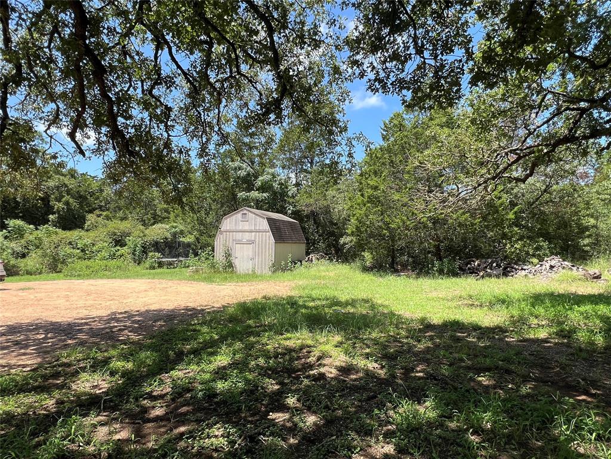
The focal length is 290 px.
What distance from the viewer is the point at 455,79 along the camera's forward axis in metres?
4.57

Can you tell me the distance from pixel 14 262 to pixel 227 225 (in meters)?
13.7

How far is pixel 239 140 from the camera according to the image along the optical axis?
7086mm

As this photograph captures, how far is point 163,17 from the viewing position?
4.66 m

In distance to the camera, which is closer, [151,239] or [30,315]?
[30,315]

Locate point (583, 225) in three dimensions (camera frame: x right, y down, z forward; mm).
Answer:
(15176, -245, 15875)

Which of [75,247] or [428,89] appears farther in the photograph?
[75,247]

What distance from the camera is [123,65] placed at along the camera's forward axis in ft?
18.1

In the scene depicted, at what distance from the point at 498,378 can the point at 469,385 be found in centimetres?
45

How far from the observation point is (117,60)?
5.46 metres

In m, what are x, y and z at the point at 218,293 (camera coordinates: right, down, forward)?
(-3.26, 2.37, 10.82)

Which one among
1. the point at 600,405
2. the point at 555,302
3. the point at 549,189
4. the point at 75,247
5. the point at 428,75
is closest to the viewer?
the point at 600,405

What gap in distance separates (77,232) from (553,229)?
31.2 m

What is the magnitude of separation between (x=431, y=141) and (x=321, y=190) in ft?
33.4

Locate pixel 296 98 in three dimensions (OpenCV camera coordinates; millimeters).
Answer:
(-169, -2543, 5668)

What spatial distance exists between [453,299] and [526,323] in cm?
263

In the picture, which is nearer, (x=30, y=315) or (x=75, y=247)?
(x=30, y=315)

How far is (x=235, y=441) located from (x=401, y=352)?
8.68ft

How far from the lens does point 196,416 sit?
264cm

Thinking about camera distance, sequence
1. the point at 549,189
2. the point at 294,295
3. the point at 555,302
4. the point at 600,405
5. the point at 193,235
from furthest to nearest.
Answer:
the point at 193,235 → the point at 549,189 → the point at 294,295 → the point at 555,302 → the point at 600,405

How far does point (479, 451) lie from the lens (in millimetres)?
2139

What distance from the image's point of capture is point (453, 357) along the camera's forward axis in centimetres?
389

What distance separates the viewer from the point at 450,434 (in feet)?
7.59
